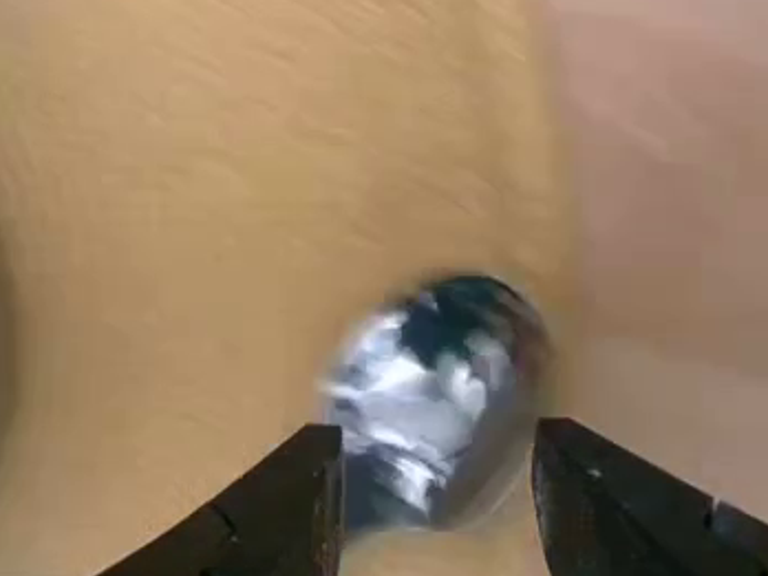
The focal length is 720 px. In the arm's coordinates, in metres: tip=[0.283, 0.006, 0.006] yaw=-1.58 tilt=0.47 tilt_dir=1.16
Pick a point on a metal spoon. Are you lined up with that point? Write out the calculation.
Metal spoon: at (435, 376)
Where the gripper would land: (466, 418)
Gap right in the picture ~ -0.005 m
Gap up in the picture ~ 0.007 m
Picture right, in the arm's axes = (cos(yaw), sin(yaw)) = (cos(-1.58), sin(-1.58)) = (-0.009, -1.000)
Picture up, in the arm's axes = (-sin(yaw), cos(yaw)) = (1.000, -0.009)
Move = gap right * picture right + gap up * picture up = -0.005 * (-0.009, -1.000) + 0.007 * (1.000, -0.009) = (0.007, 0.005) m
Goal = tip + move = (0.283, 0.006) + (0.007, 0.005) = (0.290, 0.011) m
Distance to move = sqrt(0.007**2 + 0.005**2) = 0.009 m
Lined up (within 0.02 m)? 0.009 < 0.02, so yes
